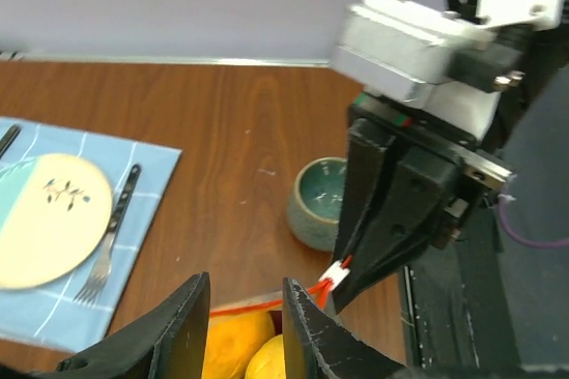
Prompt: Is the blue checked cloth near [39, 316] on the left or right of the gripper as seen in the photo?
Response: Left

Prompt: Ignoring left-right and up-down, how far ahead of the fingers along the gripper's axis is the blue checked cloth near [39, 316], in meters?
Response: 0.16 meters

